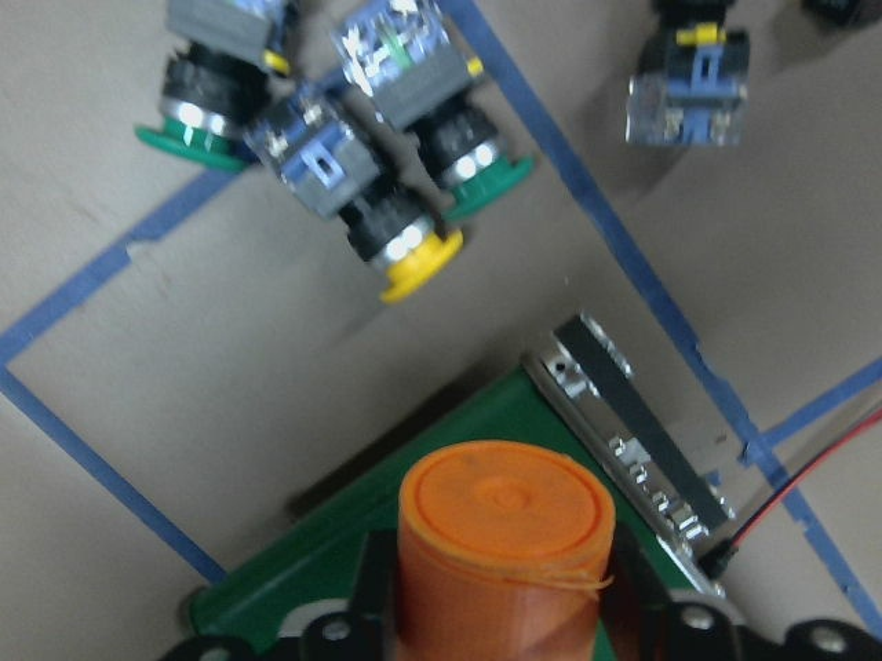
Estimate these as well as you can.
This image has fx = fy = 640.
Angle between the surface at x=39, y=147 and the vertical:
90 deg
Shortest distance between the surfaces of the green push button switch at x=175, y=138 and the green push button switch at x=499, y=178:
7.0 cm
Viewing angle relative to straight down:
18 deg
